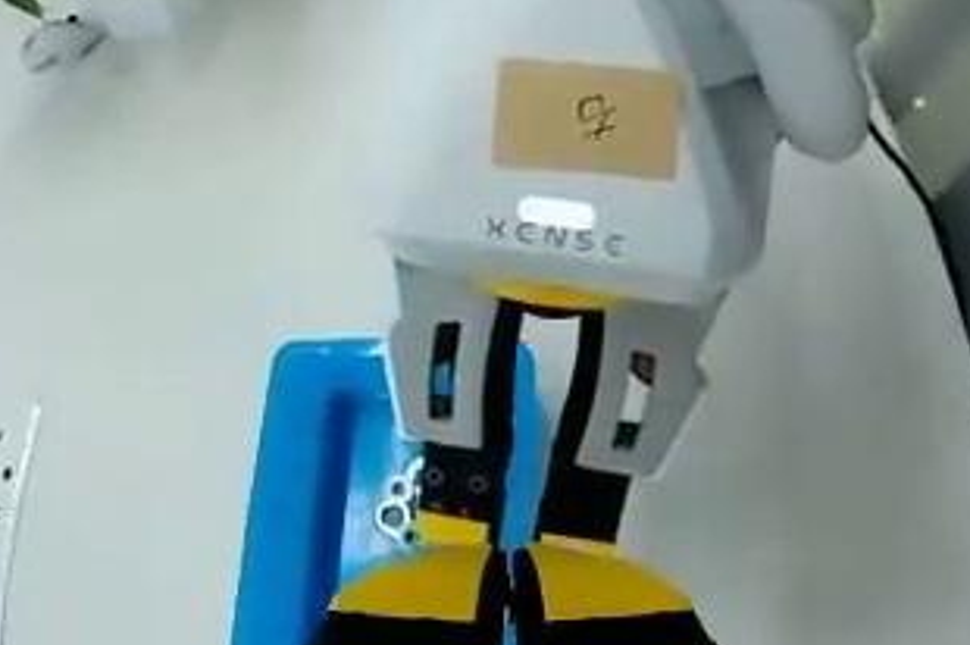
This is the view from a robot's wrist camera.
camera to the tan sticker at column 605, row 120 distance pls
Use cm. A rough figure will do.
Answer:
~9 centimetres
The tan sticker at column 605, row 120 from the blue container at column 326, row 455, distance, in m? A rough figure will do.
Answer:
~0.28 metres
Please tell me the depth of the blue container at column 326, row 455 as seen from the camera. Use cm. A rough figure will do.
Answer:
~31 centimetres
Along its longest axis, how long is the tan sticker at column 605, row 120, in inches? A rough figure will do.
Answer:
~1 inch
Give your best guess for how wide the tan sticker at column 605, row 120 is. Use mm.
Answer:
~14 millimetres
